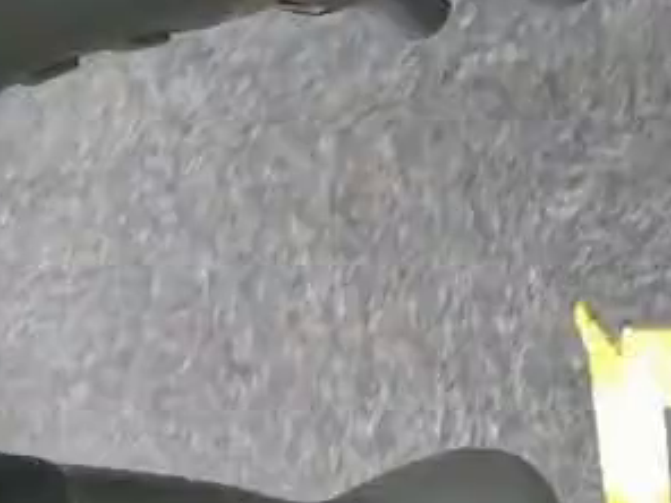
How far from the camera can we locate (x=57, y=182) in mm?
1315

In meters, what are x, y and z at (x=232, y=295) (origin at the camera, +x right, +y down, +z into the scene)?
(-0.103, 0.046, 1.107)

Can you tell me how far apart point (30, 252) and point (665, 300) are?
92.8 cm

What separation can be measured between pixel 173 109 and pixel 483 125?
42.6cm

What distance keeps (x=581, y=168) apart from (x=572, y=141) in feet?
0.07

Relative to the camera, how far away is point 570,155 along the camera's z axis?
757mm

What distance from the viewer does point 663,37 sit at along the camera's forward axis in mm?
676

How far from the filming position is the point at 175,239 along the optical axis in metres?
1.16

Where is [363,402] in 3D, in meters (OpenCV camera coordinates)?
(0.033, 0.148, 0.990)

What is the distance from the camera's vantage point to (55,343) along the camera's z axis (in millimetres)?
1387

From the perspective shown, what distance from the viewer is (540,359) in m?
0.82

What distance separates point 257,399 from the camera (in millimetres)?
1110

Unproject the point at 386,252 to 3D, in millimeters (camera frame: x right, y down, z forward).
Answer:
(51, 1, 929)

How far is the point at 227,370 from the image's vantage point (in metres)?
1.14

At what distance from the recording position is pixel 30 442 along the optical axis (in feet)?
4.88

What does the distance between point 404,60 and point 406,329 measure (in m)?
0.25
